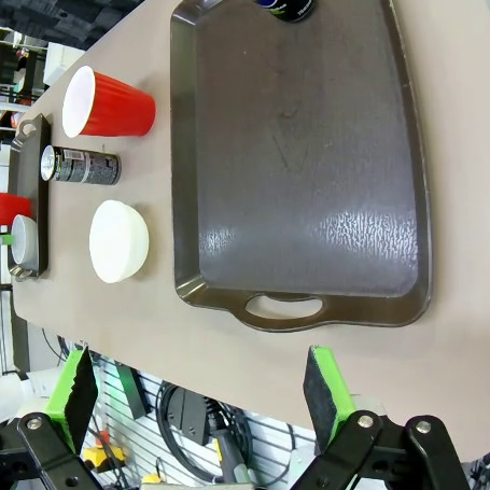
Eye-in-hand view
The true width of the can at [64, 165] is 48 millimeters.
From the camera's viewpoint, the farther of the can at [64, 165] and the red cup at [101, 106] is the can.
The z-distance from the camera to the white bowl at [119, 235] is 520 millimeters.
